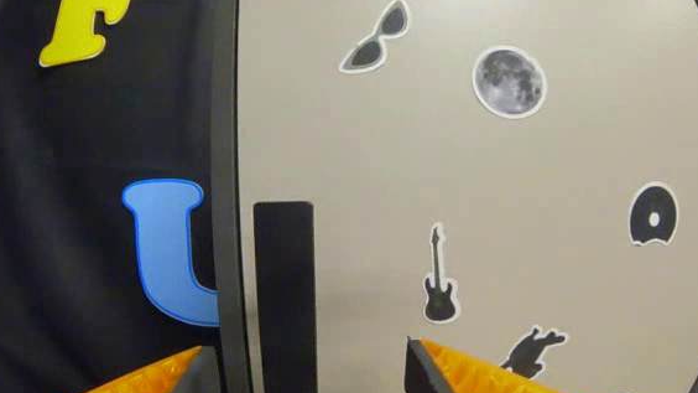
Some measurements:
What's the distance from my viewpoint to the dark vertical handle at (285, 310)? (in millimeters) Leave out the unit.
225
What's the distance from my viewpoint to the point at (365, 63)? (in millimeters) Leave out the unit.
225
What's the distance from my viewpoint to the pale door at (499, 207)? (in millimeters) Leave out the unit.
219
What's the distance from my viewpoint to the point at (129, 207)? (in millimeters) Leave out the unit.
684
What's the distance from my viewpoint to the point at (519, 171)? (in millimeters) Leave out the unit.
218
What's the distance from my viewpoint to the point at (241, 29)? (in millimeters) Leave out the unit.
234
